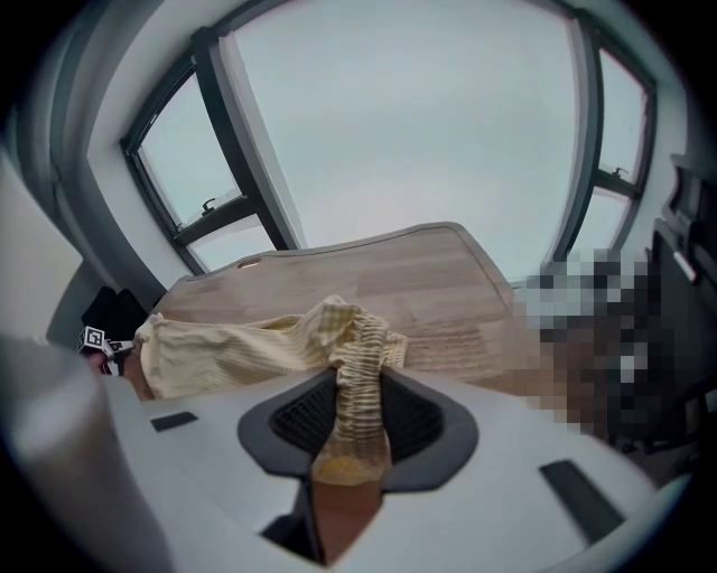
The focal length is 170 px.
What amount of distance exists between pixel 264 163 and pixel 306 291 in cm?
68.8

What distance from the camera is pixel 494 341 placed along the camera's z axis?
183 millimetres

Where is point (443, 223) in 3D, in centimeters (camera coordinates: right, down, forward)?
(24.0, -16.8, 42.9)

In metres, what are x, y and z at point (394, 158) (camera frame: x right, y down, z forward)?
(0.149, -0.500, 0.577)

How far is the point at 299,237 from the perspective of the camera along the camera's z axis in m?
0.880

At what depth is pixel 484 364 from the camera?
0.553 ft

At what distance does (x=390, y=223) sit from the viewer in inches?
30.54

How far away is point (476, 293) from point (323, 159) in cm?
72.9

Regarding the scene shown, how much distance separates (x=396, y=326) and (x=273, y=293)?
0.287 meters

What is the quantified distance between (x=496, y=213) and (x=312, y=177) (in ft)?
2.930

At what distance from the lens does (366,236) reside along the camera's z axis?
83.8 cm

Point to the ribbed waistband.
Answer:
(357,369)

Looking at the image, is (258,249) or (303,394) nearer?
(303,394)

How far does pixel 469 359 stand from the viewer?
0.179m

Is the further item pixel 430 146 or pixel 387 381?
pixel 430 146

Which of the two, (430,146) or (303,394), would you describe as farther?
(430,146)

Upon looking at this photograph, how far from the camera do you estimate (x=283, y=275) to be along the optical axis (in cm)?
41.5

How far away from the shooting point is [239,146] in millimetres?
479
